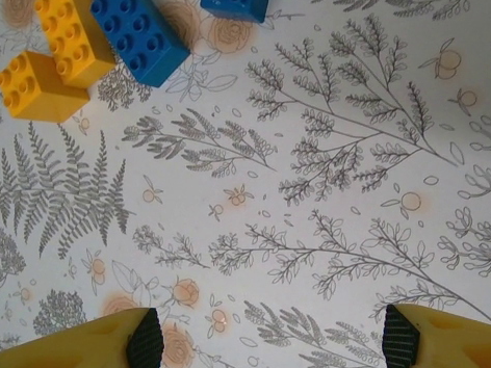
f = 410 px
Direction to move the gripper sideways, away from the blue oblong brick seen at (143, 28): right.
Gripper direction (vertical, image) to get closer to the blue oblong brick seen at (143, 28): up.
